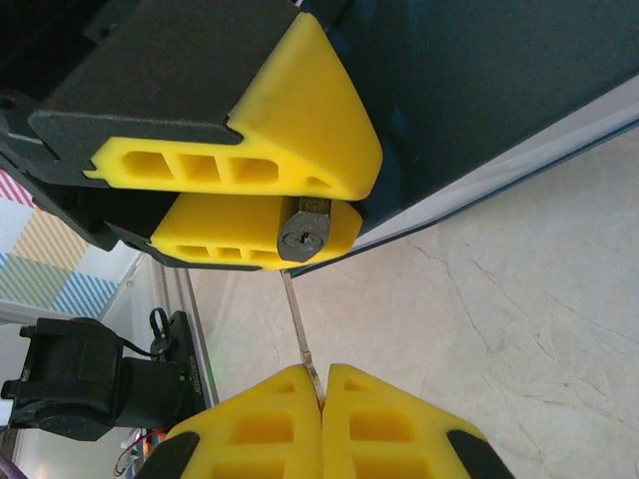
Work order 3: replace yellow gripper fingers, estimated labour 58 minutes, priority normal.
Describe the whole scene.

Two pairs of yellow gripper fingers with black parts are in view, one at the bottom edge and one at the upper left holding a small dark object. Beneath them is a pale surface with thin vein-like lines, and a large dark teal object fills the upper right. Black equipment and a panel with colourful stripes can be seen at the left.

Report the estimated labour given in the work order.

58 minutes

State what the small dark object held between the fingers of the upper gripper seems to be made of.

It seems to be made of metal.

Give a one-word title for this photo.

Robotics

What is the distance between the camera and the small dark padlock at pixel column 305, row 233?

0.105 m.

